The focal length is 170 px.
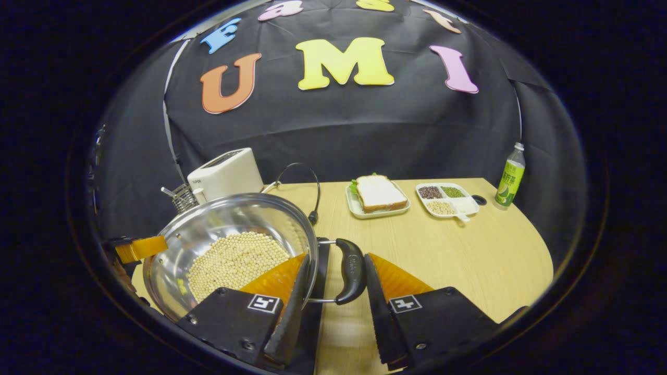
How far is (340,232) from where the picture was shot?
0.345 metres

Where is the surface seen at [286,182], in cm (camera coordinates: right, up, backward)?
(-20.9, 4.7, -70.5)

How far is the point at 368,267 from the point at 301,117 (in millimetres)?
611

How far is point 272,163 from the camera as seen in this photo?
0.655 meters

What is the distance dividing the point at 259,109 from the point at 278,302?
2.275ft

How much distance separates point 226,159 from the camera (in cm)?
36.4

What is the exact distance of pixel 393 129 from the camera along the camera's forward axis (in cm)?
56.4

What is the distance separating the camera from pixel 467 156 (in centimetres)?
57.3

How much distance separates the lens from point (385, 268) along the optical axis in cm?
10.6

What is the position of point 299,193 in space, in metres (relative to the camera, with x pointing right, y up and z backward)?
(-0.108, -0.007, -0.501)

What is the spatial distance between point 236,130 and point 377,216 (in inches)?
25.52

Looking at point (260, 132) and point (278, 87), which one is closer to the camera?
point (278, 87)

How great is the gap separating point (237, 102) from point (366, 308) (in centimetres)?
80.8

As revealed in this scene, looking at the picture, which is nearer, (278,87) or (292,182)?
(278,87)

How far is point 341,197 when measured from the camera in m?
0.466

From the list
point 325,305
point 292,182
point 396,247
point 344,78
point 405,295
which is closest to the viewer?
point 405,295

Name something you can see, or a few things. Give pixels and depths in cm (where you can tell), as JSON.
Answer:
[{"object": "divided dish", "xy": [445, 199], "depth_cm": 38.0}, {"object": "black cable", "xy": [314, 217]}, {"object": "sandwich plate", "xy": [378, 195], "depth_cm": 39.7}, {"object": "cooktop", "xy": [312, 333]}, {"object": "green bottle", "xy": [510, 177]}, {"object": "pot", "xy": [229, 219], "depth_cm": 23.2}]

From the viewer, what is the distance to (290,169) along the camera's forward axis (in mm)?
675
